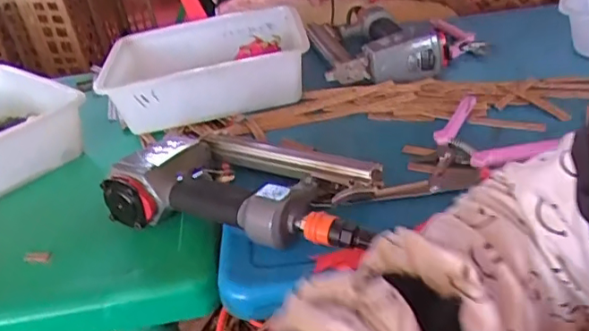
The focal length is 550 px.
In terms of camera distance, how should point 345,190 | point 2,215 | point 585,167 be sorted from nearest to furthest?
point 585,167, point 345,190, point 2,215

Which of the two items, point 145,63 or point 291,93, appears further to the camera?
point 145,63

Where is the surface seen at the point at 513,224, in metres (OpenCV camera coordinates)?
(0.103, 0.027, 0.257)

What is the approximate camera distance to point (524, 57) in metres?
0.663

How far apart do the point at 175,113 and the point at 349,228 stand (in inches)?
13.50

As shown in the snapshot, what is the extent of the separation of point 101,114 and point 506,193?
0.649m

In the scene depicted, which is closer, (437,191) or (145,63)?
(437,191)

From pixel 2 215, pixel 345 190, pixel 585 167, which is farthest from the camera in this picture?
pixel 2 215

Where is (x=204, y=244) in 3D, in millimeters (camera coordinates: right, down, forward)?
(-83, 73, 512)

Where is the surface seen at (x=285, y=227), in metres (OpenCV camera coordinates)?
(-0.008, 0.053, 0.468)

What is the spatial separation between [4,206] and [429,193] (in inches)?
18.44

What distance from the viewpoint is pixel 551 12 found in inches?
26.53

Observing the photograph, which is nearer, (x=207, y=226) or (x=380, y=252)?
(x=380, y=252)

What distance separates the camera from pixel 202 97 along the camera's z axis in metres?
0.705

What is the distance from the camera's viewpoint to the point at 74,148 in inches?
27.33

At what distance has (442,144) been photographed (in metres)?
0.577

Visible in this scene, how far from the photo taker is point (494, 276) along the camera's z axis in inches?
9.54

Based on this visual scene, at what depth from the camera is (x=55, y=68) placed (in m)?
1.619

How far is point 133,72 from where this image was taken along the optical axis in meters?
0.826

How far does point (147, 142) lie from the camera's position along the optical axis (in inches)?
27.41

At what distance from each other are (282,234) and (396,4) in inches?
27.84

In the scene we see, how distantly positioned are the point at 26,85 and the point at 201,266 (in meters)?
0.448
